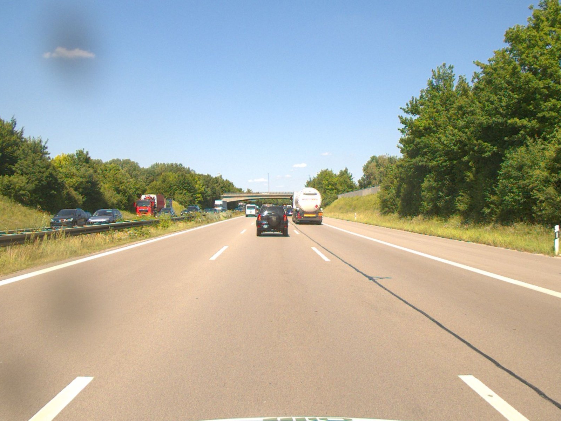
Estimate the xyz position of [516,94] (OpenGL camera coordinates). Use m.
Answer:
(13.38, 6.25, -32.08)

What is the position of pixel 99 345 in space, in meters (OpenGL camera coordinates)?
(-2.02, -1.43, -6.30)

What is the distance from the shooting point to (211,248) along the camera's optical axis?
21.6m

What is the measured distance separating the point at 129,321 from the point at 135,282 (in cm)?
412

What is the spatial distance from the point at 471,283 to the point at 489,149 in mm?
24185

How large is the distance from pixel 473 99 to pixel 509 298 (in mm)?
26965

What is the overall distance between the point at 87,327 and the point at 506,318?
19.1ft

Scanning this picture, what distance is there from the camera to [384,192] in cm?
6727

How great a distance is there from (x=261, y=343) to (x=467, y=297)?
513cm

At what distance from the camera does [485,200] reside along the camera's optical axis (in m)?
35.8

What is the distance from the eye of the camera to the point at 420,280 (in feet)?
39.9

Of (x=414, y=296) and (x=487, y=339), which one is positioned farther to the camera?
(x=414, y=296)

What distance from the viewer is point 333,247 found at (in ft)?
73.5

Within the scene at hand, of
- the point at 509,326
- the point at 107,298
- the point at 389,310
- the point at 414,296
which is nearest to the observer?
the point at 509,326

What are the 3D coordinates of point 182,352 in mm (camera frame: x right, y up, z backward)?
(-1023, -1413, -5940)

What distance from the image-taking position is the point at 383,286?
11.5 meters

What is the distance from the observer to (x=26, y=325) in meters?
7.34

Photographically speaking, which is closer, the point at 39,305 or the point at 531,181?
the point at 39,305

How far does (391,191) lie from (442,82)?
15824mm

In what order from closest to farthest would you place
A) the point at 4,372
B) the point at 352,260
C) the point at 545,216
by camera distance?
the point at 4,372 → the point at 352,260 → the point at 545,216

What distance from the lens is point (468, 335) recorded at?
7.01 meters

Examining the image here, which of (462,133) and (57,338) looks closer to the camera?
(57,338)

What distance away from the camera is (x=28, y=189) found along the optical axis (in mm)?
72254
